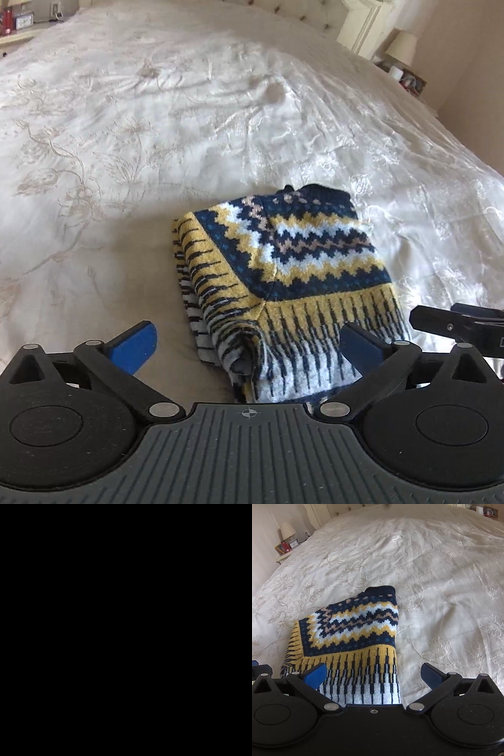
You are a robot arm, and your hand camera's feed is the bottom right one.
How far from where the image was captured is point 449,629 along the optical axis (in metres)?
0.228

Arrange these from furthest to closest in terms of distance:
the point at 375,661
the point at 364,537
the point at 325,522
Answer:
the point at 325,522 > the point at 364,537 > the point at 375,661

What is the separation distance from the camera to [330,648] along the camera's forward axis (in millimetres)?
220

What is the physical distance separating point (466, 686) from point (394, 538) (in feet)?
1.969

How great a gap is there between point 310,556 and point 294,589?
0.310m

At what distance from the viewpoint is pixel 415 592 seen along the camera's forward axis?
11.78 inches

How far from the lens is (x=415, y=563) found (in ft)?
1.207

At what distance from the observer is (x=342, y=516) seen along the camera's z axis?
1089 millimetres

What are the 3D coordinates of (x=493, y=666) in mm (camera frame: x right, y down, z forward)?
(175, 55, 162)

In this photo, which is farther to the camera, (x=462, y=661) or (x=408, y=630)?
(x=408, y=630)

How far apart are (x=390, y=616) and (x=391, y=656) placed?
7.2cm

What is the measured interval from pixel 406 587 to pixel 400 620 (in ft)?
0.314

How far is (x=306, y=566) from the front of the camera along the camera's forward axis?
563 mm

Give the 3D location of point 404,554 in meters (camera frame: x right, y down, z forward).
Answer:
(0.085, -0.239, 0.410)

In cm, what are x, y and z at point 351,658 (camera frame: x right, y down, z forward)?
(-3.8, 4.0, 19.9)

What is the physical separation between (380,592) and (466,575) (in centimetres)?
22.0

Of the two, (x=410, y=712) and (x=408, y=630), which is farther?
(x=408, y=630)

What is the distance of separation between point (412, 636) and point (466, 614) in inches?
4.62

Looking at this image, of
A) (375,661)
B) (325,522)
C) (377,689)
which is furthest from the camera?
(325,522)

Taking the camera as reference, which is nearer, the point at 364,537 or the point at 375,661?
the point at 375,661

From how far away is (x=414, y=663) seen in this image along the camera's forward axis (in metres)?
0.207

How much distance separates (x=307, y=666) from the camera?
0.205m

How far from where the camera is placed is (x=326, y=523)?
3.574 ft
